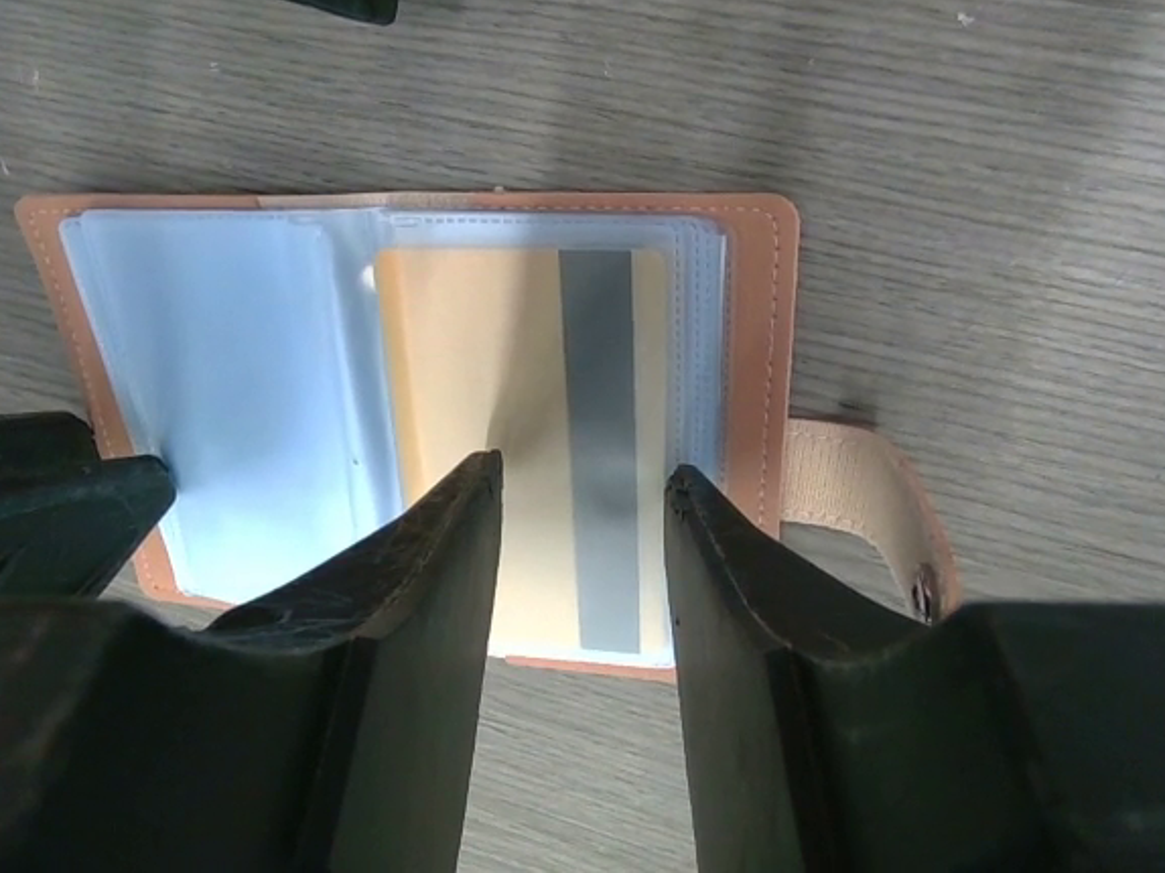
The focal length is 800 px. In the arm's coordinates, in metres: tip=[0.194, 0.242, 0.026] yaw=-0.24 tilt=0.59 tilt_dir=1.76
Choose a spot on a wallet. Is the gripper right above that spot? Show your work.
Wallet: pixel (309, 350)
Where the gripper would land: (591, 462)
Error right in the picture ~ -0.059 m
Error up in the picture ~ 0.018 m
Picture right, in the arm's axes = (cos(yaw), sin(yaw)) = (cos(-0.24), sin(-0.24)) = (0.971, -0.238)
Picture up, in the arm's axes = (-sin(yaw), cos(yaw)) = (0.238, 0.971)
Move = error right * picture right + error up * picture up = -0.059 * (0.971, -0.238) + 0.018 * (0.238, 0.971) = (-0.053, 0.032) m
Goal = tip + move = (0.194, 0.242) + (-0.053, 0.032) = (0.141, 0.274) m
Length of the move = sqrt((-0.053)**2 + 0.032**2) = 0.062 m
Lined up (within 0.02 m)? 0.062 >= 0.02, so no
